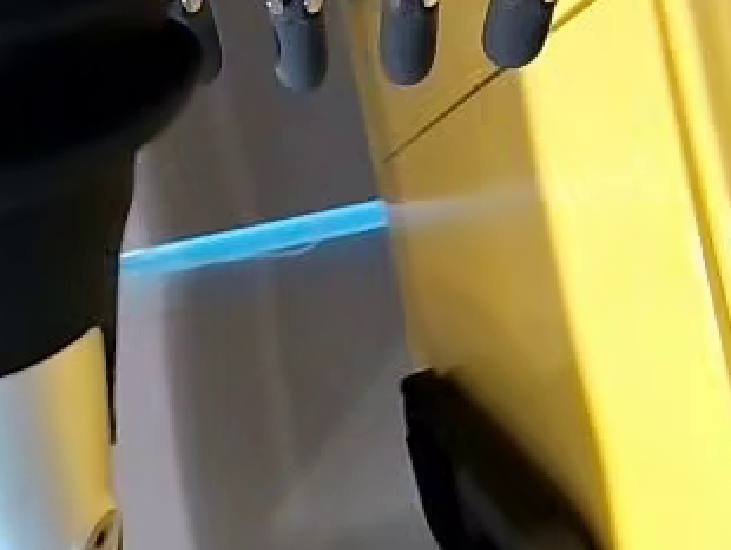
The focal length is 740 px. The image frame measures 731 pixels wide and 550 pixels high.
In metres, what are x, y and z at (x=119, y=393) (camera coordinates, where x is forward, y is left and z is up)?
(0.920, 0.297, -0.140)

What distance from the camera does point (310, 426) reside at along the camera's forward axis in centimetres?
92.1

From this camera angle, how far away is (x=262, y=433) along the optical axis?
3.025 ft

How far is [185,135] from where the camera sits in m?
0.887

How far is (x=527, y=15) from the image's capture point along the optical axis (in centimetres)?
14.7

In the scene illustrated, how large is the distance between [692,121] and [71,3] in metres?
0.139

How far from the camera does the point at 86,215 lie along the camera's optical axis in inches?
2.44

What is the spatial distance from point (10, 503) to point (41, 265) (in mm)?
29

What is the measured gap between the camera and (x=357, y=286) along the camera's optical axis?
2.967 feet

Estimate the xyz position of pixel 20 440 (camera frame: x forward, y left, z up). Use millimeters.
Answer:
(73, 33, -15)

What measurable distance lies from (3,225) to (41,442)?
0.027 meters

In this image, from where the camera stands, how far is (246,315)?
2.977 ft

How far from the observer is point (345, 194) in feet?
2.929

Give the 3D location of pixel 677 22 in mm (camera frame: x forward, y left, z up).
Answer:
(152, -66, 53)

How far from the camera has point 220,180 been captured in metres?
0.892

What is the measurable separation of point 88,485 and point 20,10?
0.053 meters
